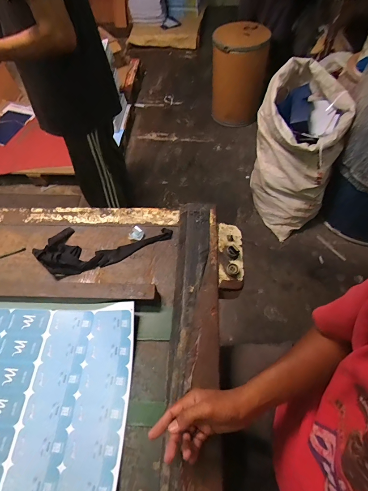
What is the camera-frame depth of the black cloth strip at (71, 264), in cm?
71.3
